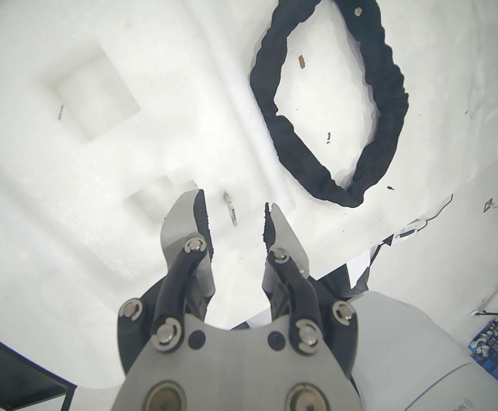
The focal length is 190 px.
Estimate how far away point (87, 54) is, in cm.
13.0
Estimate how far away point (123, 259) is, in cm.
19.9
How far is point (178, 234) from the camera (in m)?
0.098
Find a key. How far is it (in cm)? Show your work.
Pixel: (232, 210)
Edges: (225, 192), (236, 226)
Span in the image = √((236 − 225)² + (226 − 192)²) = 36 px
Physical span ≈ 4.2 cm
Distance from the camera = focal length × physical span ÷ span in the image = 190 × 4.2 ÷ 36 = 22.2 cm
